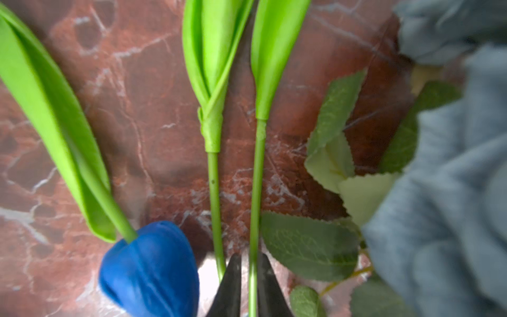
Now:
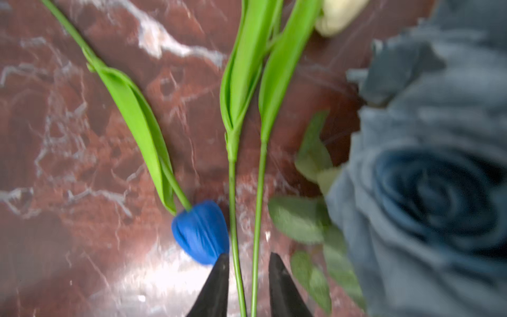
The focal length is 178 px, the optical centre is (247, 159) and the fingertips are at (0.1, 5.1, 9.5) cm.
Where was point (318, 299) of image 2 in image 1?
out of view
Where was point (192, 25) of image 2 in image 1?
out of view
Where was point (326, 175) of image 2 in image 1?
[360, 186]
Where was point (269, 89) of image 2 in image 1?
[270, 28]
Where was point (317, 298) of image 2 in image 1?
out of view
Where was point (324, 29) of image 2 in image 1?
out of view
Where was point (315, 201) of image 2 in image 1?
[336, 224]
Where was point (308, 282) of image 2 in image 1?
out of view
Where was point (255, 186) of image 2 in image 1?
[241, 194]
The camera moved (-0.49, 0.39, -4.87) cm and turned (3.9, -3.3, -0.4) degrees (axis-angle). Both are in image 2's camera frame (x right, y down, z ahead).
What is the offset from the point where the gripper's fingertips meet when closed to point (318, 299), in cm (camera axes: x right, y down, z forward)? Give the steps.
Match in image 1: out of view, so can't triangulate
Depth ≈ 12.4 cm
Right of the camera ≈ 4.9 cm
Down from the camera ≈ 9.1 cm
From the fingertips = (right, down, depth) - fingertips = (4.9, 9.1, 12.4) - (0.1, 5.1, 9.5) = (4.8, 4.0, 2.9) cm
Between the fingers? no
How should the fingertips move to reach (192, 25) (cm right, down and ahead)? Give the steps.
Match in image 1: out of view, so can't triangulate
Depth ≈ 13.1 cm
Right of the camera ≈ -4.1 cm
Down from the camera ≈ -9.2 cm
From the fingertips = (right, down, depth) - fingertips = (-4.1, -9.2, 13.1) - (0.1, 5.1, 9.5) = (-4.2, -14.3, 3.6) cm
Between the fingers? no
